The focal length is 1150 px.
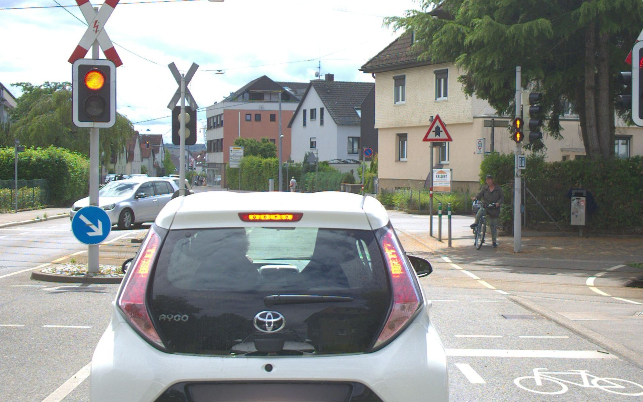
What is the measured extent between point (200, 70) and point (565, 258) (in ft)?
35.9

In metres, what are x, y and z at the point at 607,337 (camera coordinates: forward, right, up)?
(11.79, 2.96, -1.43)

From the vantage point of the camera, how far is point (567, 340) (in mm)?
11803

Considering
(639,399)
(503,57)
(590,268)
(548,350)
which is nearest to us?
(639,399)

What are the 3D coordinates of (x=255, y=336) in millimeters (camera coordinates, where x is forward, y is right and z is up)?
(4897, -275, -590)

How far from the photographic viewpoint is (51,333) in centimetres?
1143

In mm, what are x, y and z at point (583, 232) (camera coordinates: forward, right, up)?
(28022, 6456, -868)

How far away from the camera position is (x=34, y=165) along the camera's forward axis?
54168 millimetres

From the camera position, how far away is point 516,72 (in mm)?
29108

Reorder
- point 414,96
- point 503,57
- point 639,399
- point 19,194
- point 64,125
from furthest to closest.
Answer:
point 64,125
point 414,96
point 19,194
point 503,57
point 639,399

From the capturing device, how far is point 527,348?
1115cm

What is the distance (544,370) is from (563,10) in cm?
1738

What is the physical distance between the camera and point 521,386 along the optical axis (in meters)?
8.87

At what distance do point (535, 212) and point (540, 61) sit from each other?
15.2 ft

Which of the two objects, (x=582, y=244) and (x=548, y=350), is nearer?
(x=548, y=350)

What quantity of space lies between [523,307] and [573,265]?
7846 millimetres

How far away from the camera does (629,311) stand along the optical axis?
47.6ft

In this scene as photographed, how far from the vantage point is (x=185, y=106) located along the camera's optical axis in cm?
2980

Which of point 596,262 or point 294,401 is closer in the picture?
point 294,401

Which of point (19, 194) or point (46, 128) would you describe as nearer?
point (19, 194)

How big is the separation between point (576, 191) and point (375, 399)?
2401cm

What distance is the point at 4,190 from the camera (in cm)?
4473

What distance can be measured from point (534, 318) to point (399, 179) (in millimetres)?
43809
